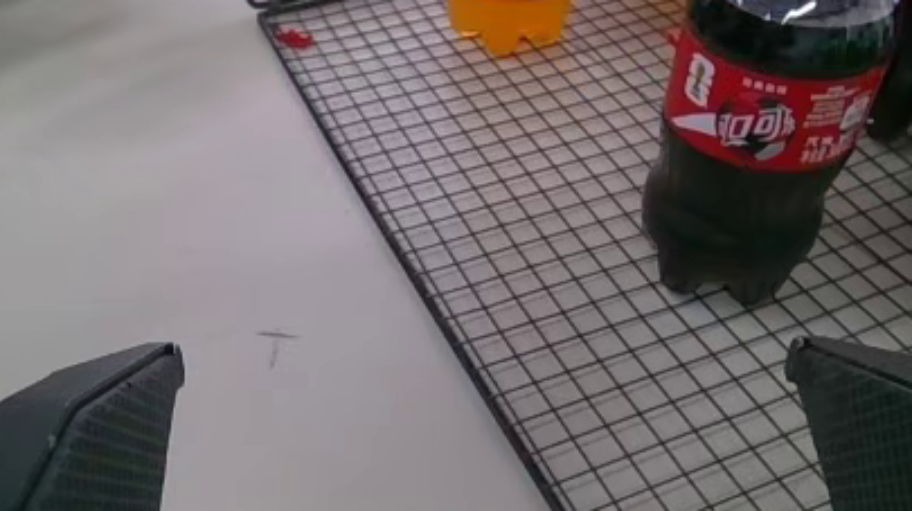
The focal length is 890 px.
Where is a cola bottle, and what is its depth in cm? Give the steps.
Position in the image: (784, 46)
Endpoints: (685, 19), (881, 72)
Size in the image = √((881 − 685)² + (72 − 19)²) = 203 px
Real size ≈ 5.7 cm
Distance from the camera = focal length × real size ÷ size in the image = 890 × 5.7 ÷ 203 = 25.0 cm
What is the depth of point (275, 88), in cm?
42.3
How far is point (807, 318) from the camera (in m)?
0.319
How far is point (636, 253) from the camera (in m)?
0.344
